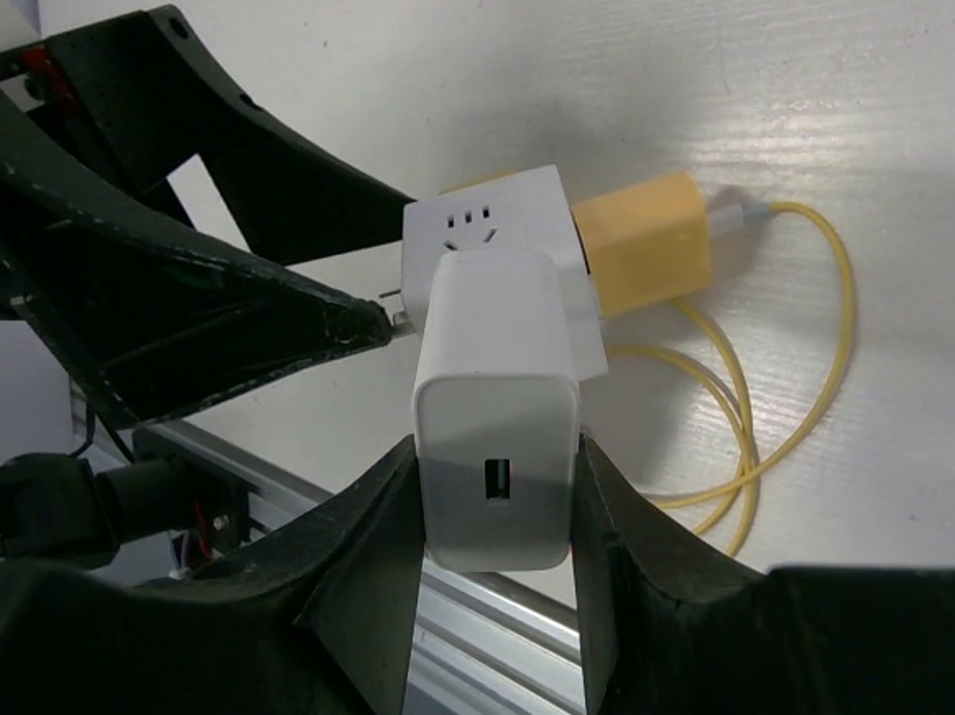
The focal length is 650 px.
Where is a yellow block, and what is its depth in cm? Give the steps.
Position in the image: (643, 232)
Opposite edges: (632, 187), (665, 298)
Size in pixels = sqrt((665 - 632)^2 + (298 - 187)^2) = 116 px
True size ≈ 4.2 cm
Distance from the camera = focal length * true size / size in pixels = 650 * 4.2 / 116 = 23.5 cm
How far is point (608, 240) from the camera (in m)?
0.217
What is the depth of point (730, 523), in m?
0.257
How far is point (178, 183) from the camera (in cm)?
51.3
